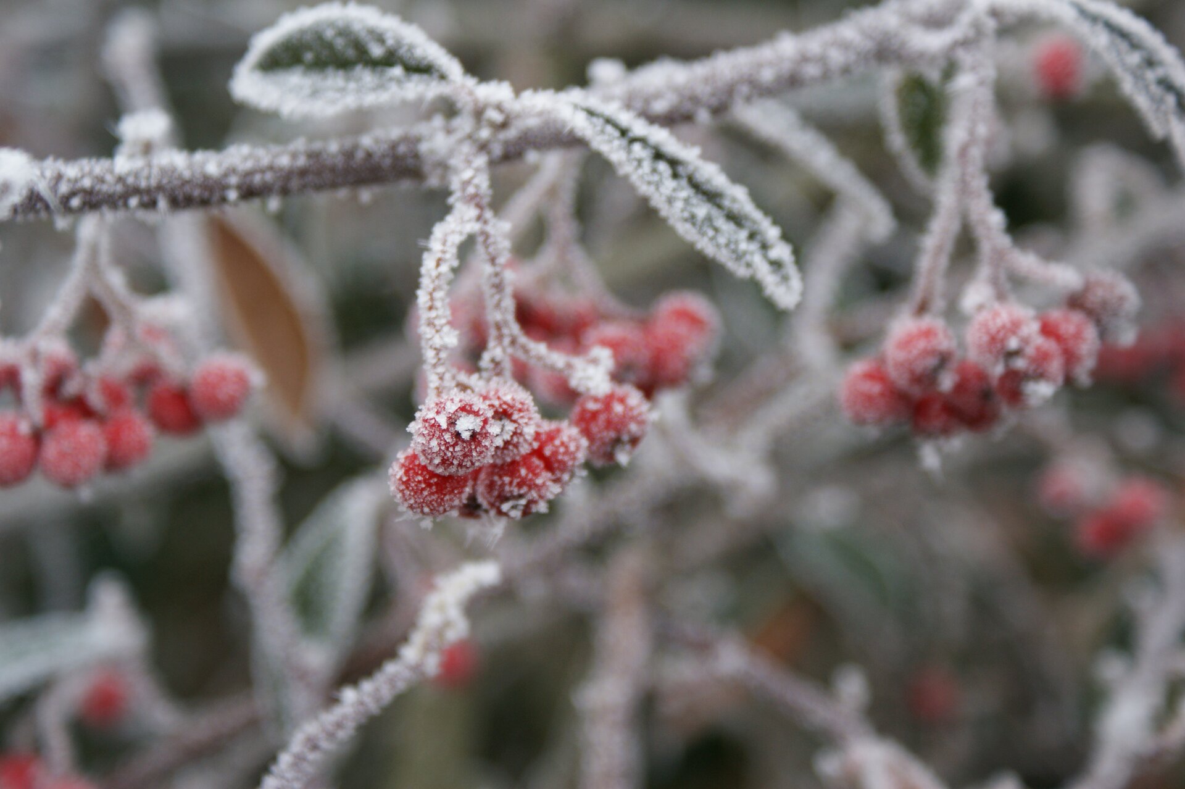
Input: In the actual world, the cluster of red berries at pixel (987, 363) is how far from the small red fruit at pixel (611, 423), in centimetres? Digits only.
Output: 3.2
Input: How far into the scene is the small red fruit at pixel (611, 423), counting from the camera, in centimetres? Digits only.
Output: 11.4
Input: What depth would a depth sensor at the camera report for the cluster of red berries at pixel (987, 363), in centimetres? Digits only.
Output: 11.9
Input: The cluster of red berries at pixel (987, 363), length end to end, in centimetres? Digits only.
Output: 2.6
